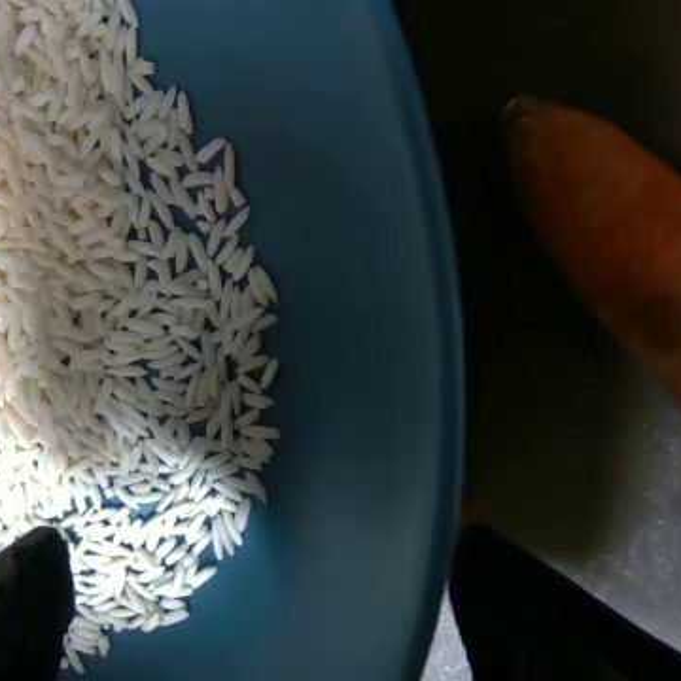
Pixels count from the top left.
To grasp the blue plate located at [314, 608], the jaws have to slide right.
